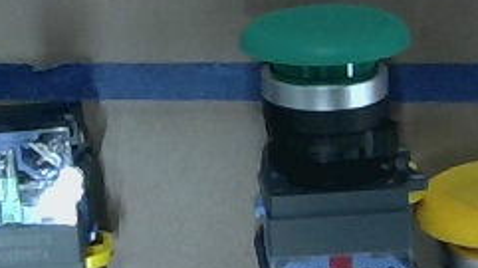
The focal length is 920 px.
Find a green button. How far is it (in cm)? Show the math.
Location: (318, 34)
Edge pixels: (246, 29), (407, 45)
Size in pixels = sqrt((407 - 246)^2 + (45 - 29)^2) = 162 px
Physical size ≈ 3.6 cm
Depth = focal length * physical size / size in pixels = 920 * 3.6 / 162 = 20.4 cm
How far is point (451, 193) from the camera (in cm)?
21.9
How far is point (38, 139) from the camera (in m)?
0.217
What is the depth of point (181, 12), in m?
0.237
